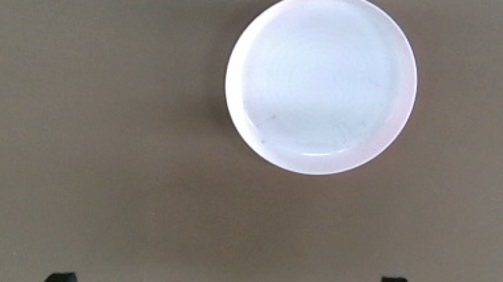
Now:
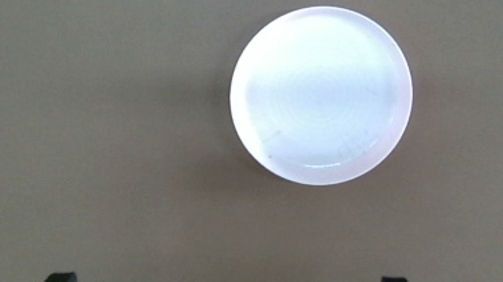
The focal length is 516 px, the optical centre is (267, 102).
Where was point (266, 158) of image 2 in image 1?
[258, 143]
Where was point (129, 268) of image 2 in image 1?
[113, 241]
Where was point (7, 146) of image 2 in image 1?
out of view
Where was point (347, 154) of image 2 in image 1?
[343, 143]
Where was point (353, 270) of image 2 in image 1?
[339, 257]
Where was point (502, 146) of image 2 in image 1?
[502, 145]
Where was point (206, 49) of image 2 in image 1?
[203, 26]
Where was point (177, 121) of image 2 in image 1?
[168, 99]
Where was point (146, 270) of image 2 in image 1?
[130, 245]
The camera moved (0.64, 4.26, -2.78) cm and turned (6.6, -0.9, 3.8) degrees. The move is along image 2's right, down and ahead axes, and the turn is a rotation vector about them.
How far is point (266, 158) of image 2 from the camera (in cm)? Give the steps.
In image 1: (258, 143)
Lens distortion: small
Without the rotation = (258, 143) rotated by (-6.6, 0.9, -3.8) degrees = (271, 204)
Shift in y = 204 - 158 = 46 px
Pixels from centre = 204 - 102 = 102 px
Depth = (focal length * move down - pixels from centre * move ahead) / shift = (516 * 4.26 - 102 * (-2.78)) / 46 = (2198.16 - (-283.56)) / 46 = 2481.72 / 46 = 54.0 cm
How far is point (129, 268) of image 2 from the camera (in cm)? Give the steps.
In image 1: (113, 241)
Lens distortion: small
Without the rotation = (113, 241) rotated by (-6.6, 0.9, -3.8) degrees = (128, 316)
Shift in y = 316 - 268 = 48 px
Pixels from centre = 316 - 102 = 214 px
Depth = (focal length * move down - pixels from centre * move ahead) / shift = (516 * 4.26 - 214 * (-2.78)) / 48 = (2198.16 - (-594.92)) / 48 = 2793.08 / 48 = 58.2 cm
